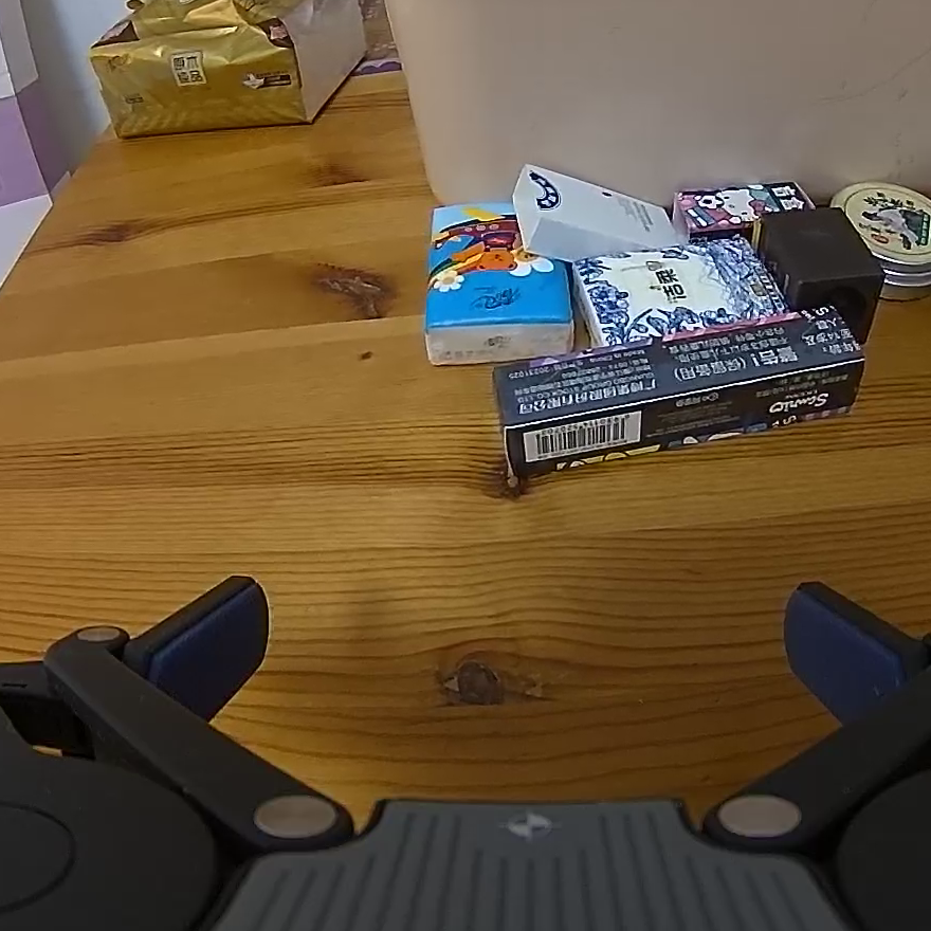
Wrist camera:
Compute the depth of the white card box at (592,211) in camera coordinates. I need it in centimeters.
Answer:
26.9 centimeters.
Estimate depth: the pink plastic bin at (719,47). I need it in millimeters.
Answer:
248 millimeters.
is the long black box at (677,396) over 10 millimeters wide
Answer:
Yes.
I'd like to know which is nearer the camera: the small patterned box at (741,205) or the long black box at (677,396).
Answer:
The long black box.
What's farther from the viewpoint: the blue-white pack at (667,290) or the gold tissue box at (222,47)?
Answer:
The gold tissue box.
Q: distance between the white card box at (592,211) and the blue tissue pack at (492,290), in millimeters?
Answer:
47 millimeters.
